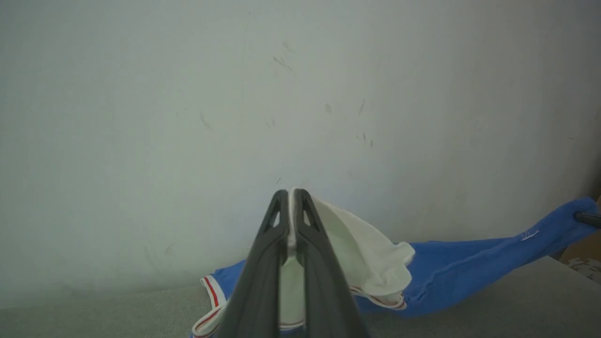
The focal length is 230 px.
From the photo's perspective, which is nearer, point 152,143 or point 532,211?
point 152,143

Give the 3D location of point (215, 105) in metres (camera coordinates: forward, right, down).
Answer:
(0.358, -0.130, -0.088)

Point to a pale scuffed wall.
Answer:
(281, 94)

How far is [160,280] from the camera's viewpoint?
17.28 inches

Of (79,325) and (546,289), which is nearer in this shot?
(79,325)

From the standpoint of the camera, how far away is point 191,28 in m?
0.32

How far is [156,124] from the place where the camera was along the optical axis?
0.35m

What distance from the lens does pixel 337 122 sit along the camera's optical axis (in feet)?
1.37

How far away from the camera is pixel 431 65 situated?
16.76 inches

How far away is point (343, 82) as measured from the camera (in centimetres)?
39.6

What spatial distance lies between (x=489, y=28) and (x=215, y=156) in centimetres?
56.4

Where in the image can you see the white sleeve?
[366,254]

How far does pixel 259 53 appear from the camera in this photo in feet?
1.15

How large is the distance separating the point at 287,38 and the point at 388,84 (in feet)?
0.64

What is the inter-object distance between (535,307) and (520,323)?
0.05 meters

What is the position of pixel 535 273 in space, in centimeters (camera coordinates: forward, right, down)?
(36.9, 39.8, 18.9)

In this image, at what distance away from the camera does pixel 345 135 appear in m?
0.43

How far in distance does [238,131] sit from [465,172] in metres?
0.52

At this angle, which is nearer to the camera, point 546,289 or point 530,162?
point 546,289
